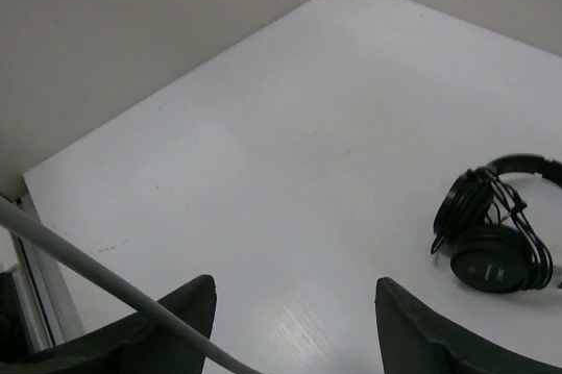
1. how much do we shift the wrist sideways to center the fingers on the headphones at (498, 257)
Should be 6.6 inches to the right.
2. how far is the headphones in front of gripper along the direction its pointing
Something like 5.1 inches.
